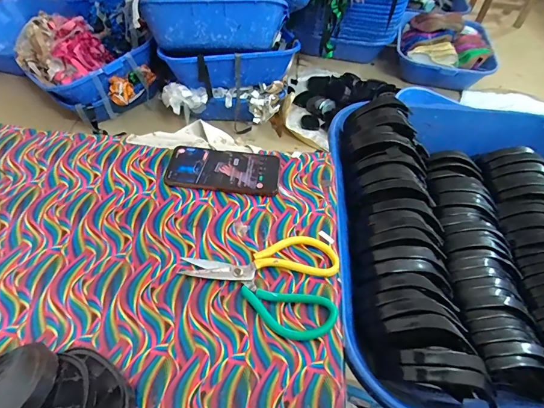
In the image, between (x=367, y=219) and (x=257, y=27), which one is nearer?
(x=367, y=219)

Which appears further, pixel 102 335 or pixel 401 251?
pixel 401 251

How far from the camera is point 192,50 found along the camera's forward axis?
1.43 meters

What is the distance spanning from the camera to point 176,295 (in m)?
0.40

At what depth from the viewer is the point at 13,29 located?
220.1 cm

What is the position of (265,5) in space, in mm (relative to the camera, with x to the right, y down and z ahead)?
(-25, -767, 1344)

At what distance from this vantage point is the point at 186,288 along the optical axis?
0.41m

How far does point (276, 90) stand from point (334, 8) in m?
0.55

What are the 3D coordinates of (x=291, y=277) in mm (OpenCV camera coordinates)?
(23, 89, 422)

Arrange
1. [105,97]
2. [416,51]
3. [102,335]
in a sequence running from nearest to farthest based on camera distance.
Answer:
[102,335] → [105,97] → [416,51]

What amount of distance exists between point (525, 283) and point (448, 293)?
20.9cm

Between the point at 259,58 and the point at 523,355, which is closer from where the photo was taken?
the point at 523,355

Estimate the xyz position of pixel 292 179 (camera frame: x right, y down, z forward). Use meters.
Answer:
(0.030, -0.037, 0.524)

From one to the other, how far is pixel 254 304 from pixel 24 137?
0.47 meters

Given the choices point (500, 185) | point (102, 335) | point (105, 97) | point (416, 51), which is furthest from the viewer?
point (416, 51)

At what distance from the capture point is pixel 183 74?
1.46 meters

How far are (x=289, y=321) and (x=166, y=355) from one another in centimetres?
13.4

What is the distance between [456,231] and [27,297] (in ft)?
2.17

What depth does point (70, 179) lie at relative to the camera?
501 mm

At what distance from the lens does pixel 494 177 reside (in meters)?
0.71

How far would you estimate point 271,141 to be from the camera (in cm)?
165.0

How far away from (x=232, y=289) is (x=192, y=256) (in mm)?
67

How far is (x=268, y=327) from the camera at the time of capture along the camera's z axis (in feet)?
1.25
